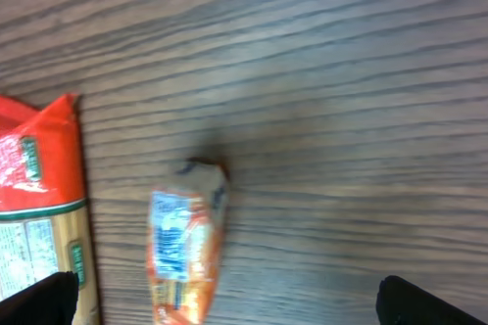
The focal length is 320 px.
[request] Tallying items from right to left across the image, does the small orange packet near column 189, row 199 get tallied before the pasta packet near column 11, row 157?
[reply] yes
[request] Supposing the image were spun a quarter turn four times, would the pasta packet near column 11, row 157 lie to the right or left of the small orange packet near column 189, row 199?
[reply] left
